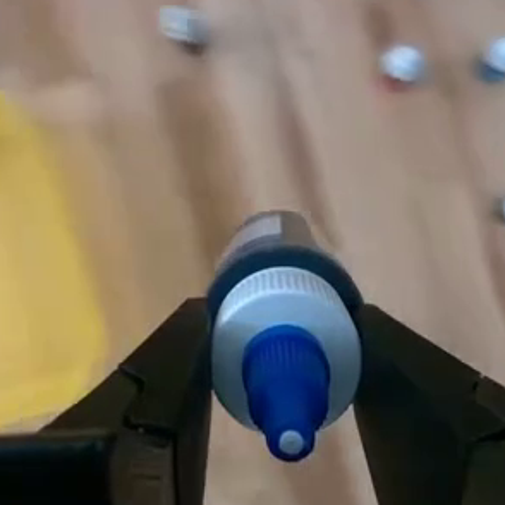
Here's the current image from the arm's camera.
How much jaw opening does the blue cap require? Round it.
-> 0.01 metres
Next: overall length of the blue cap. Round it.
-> 0.02 metres
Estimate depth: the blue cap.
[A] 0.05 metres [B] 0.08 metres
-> B
